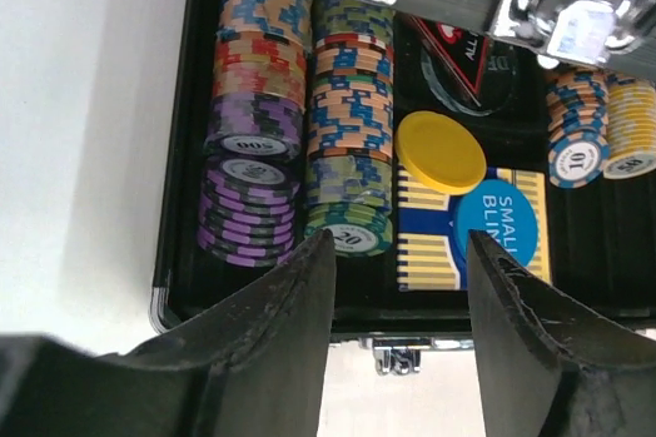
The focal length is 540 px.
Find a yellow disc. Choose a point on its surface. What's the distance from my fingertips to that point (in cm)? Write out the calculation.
Where the fingertips would meet: at (400, 243), depth ≈ 14.9 cm
Yellow disc: at (437, 148), depth ≈ 26.9 cm
Forward = object depth - fingertip depth = 26.9 - 14.9 = 12.0 cm
Right of the fingertips ≈ 1.7 cm
Down from the fingertips ≈ -3.3 cm
Straight-line distance = sqrt(forward^2 + right^2 + down^2) = sqrt(12.0^2 + 1.7^2 + (-3.3)^2) = 12.6 cm
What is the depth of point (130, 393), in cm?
4.3
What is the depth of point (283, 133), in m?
0.221
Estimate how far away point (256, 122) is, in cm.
21.5
